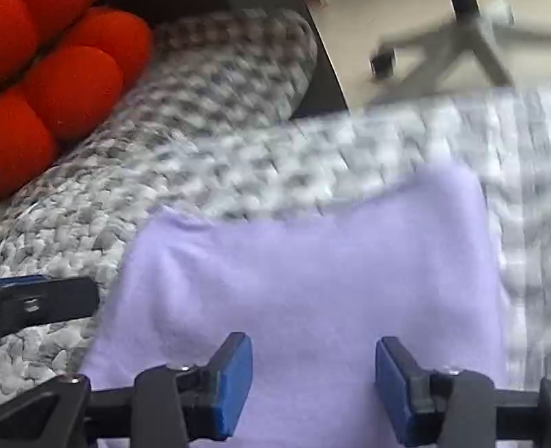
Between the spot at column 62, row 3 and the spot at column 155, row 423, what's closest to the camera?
the spot at column 155, row 423
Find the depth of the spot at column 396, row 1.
1.552 metres
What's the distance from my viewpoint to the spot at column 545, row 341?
0.163 metres
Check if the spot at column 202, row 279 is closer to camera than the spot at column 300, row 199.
yes
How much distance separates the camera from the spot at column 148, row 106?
0.562 metres
